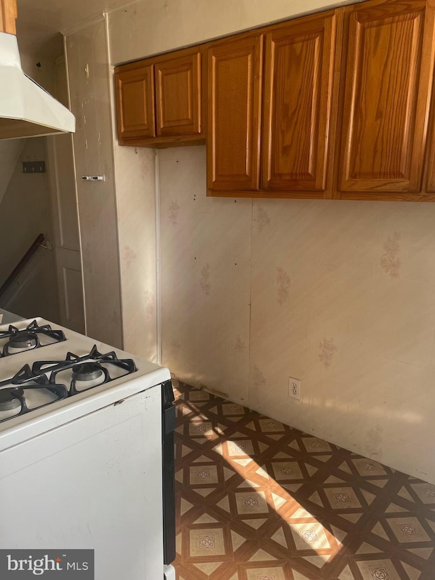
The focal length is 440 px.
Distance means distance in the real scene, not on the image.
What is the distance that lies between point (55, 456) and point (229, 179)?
4.98 ft

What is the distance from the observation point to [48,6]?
2.38 meters

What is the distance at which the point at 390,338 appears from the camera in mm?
2041

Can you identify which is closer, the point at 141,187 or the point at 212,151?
the point at 212,151

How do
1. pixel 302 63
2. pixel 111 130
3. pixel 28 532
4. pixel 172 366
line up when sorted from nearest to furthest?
pixel 28 532, pixel 302 63, pixel 111 130, pixel 172 366

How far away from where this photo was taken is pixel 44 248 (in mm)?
3844

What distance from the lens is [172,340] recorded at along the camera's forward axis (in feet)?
10.2

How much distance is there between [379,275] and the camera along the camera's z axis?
2.03 metres

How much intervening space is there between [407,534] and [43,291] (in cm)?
338

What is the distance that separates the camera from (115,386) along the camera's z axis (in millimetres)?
1141

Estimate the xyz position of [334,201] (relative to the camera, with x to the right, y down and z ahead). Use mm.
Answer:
(566, -427, 2127)

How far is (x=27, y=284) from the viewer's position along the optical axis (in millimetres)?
4109

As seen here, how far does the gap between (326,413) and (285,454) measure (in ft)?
1.02

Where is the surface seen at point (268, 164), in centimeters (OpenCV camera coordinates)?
(23, -56, 198)

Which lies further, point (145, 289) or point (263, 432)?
point (145, 289)

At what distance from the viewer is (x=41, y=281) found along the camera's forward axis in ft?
13.0

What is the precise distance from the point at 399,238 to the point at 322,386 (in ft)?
2.84

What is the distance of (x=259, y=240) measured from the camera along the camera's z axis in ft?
8.07

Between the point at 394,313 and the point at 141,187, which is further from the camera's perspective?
the point at 141,187

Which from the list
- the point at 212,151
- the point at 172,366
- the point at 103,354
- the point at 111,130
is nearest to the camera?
the point at 103,354

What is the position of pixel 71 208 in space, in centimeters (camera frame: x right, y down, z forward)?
(-114, -64, 344)

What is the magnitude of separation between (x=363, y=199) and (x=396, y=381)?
0.88 m

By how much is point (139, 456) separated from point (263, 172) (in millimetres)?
1339
